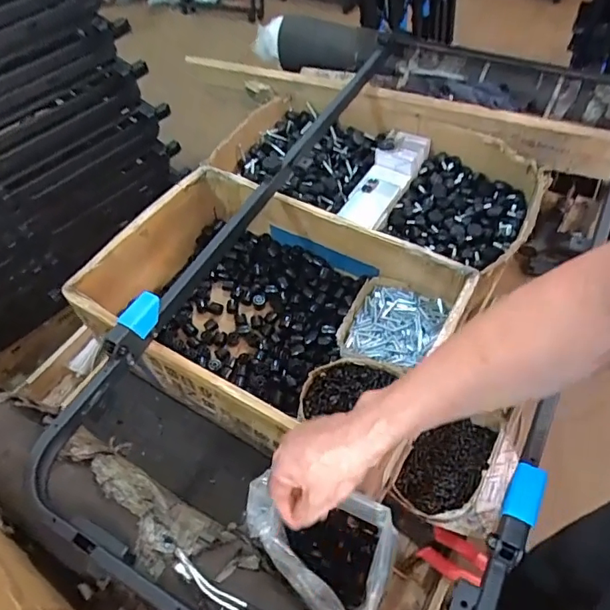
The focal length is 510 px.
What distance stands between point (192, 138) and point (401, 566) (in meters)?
1.552

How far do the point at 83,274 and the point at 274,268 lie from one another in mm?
328

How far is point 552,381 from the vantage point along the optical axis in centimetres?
44.2

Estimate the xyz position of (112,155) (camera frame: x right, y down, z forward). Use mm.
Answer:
(-590, -457, 1568)

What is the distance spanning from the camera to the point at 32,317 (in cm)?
183.5

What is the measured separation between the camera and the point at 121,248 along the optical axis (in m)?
0.823

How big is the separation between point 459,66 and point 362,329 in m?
0.622

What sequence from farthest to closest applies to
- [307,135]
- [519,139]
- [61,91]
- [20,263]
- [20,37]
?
[20,263], [61,91], [20,37], [519,139], [307,135]

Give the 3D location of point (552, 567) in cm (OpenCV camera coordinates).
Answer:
(37.2, 39.5, 76.9)

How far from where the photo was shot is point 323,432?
48.8cm

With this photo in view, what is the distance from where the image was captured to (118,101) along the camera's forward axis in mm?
1552

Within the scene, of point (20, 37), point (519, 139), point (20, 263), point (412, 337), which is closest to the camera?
point (412, 337)

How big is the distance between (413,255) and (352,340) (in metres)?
0.162

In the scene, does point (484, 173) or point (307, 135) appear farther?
point (484, 173)

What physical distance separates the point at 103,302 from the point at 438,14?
61.81 inches

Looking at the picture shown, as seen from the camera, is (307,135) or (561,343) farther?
(307,135)

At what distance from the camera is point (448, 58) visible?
1.058m

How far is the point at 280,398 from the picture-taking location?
769 millimetres

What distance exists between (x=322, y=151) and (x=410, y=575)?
2.726ft

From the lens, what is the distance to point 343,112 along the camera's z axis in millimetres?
1092

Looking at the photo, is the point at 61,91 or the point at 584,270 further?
the point at 61,91

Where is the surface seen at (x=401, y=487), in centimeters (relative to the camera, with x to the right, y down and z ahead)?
(13.4, 25.2, 70.7)

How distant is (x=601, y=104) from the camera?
36.97 inches
